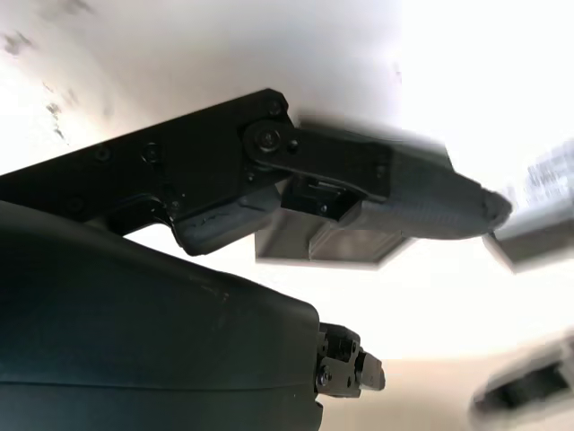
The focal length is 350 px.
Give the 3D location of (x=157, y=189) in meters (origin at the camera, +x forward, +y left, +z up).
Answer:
(0.075, 0.029, 0.006)

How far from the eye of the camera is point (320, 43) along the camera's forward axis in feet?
0.446

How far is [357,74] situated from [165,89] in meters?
0.082

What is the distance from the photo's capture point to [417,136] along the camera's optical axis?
182 millimetres

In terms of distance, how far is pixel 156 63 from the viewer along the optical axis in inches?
5.46

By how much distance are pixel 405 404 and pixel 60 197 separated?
123.9cm

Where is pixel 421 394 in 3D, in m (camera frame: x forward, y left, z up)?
(1.104, -0.398, -0.562)

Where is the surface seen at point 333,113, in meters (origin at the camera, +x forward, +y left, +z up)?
(0.166, -0.018, 0.048)

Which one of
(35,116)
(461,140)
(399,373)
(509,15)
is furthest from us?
(399,373)

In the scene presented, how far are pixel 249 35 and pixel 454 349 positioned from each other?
772 millimetres

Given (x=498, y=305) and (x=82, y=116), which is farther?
(x=498, y=305)

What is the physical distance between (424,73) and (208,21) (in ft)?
0.297

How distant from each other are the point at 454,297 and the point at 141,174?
1.403 ft

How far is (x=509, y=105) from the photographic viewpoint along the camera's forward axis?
16.9cm

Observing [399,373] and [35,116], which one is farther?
[399,373]

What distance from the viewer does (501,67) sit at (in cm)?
15.1

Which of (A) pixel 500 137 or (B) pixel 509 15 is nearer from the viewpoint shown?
(B) pixel 509 15

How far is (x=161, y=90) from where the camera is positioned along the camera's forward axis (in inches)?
5.89

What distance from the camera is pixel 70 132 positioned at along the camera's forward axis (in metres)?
0.167

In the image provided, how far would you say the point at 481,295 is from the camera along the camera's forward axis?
0.421 m

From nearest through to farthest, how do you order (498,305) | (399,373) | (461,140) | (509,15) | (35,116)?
(509,15)
(35,116)
(461,140)
(498,305)
(399,373)

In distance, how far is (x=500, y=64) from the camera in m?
0.150

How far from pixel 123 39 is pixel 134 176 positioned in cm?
8.6
